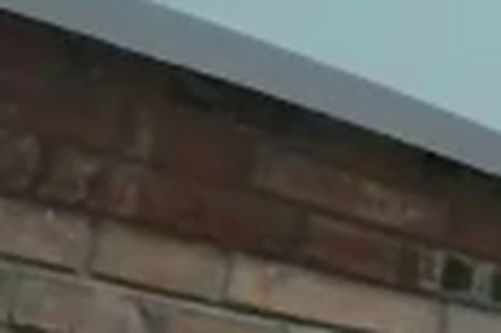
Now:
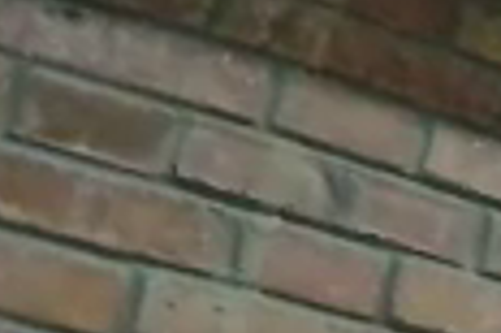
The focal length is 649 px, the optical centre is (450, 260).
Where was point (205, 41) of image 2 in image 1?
[30, 201]
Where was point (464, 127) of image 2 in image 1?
[259, 256]
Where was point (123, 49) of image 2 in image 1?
out of view
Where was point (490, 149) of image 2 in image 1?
[283, 272]
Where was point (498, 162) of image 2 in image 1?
[291, 283]
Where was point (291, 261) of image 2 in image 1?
out of view
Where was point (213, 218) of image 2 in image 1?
out of view
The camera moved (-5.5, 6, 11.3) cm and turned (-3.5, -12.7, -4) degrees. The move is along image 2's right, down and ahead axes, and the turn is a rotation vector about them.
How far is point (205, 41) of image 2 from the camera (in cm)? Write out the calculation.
Same point in image 1: (30, 201)
Lens distortion: too large to triangulate
Estimated depth ≈ 45.3 cm
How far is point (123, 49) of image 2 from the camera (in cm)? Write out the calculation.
Same point in image 1: out of view, so can't triangulate
Estimated depth ≈ 43.1 cm
